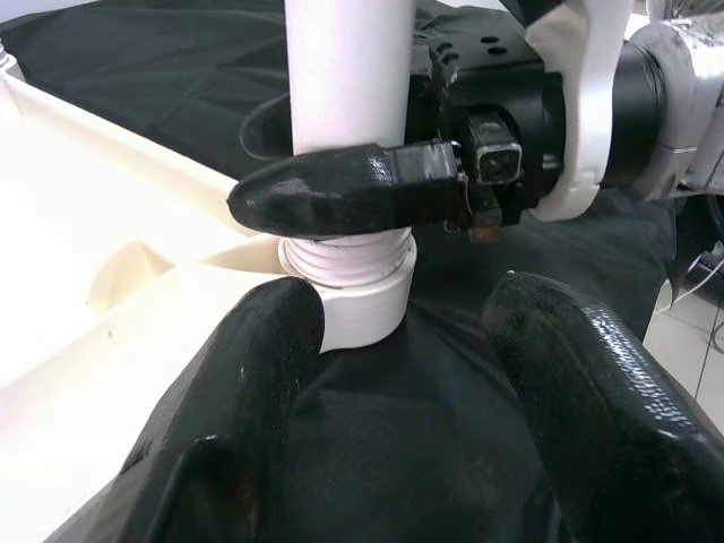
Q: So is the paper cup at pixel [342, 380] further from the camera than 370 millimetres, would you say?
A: not in this picture
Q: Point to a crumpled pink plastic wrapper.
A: not in this picture
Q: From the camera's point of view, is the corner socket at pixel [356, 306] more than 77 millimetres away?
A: yep
